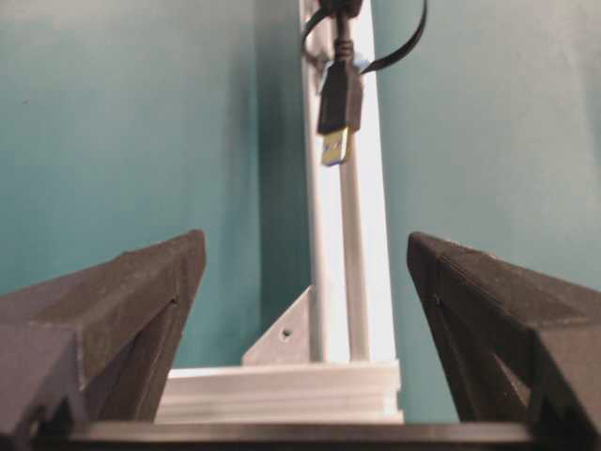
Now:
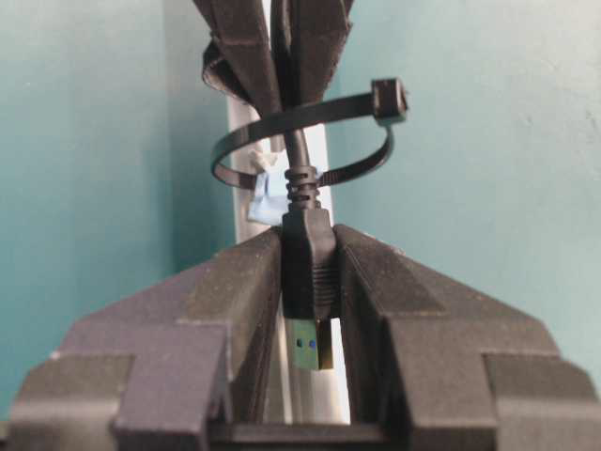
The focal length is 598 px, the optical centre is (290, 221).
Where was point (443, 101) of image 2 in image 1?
[454, 40]
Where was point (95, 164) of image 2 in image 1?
[199, 68]
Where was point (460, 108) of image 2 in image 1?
[467, 45]
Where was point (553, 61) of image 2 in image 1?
[536, 17]
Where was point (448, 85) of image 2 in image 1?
[458, 29]
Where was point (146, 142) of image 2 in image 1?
[237, 55]
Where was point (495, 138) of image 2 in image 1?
[492, 68]
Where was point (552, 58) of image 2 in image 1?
[535, 15]
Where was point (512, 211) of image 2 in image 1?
[503, 119]
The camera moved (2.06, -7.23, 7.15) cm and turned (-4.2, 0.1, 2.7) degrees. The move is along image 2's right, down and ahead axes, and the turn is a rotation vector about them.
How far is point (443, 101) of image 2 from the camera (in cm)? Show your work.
In image 1: (454, 40)
Lens distortion: small
Corrected for the turn = (454, 40) rotated by (4.2, -0.1, -2.7) degrees = (447, -17)
Parallax in y = -17 - 101 = -118 px
Pixels from centre = -17 - 221 = -238 px
Depth = (focal length * move down - pixels from centre * move ahead) / parallax = (598 * (-7.23) - (-238) * 7.15) / (-118) = (-4323.54 - (-1701.7)) / (-118) = -2621.84 / (-118) = 22.2 cm
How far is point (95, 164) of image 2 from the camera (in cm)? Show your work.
In image 1: (199, 68)
Lens distortion: small
Corrected for the turn = (199, 68) rotated by (4.2, -0.1, -2.7) degrees = (188, 25)
Parallax in y = 25 - 164 = -139 px
Pixels from centre = 25 - 221 = -196 px
Depth = (focal length * move down - pixels from centre * move ahead) / parallax = (598 * (-7.23) - (-196) * 7.15) / (-139) = (-4323.54 - (-1401.4)) / (-139) = -2922.14 / (-139) = 21.0 cm
